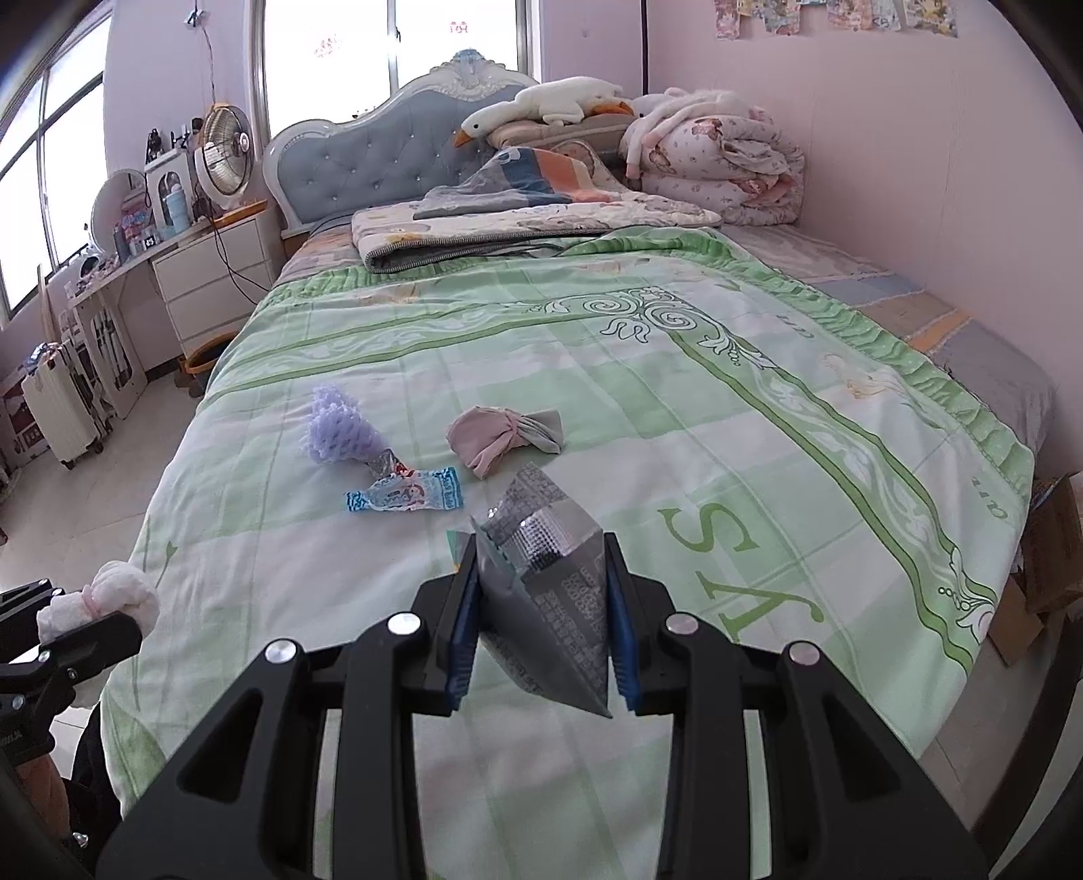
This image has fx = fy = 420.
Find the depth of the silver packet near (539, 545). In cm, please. 9.5 centimetres
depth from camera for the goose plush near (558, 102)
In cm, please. 131.2 centimetres
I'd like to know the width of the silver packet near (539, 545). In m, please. 0.029 metres
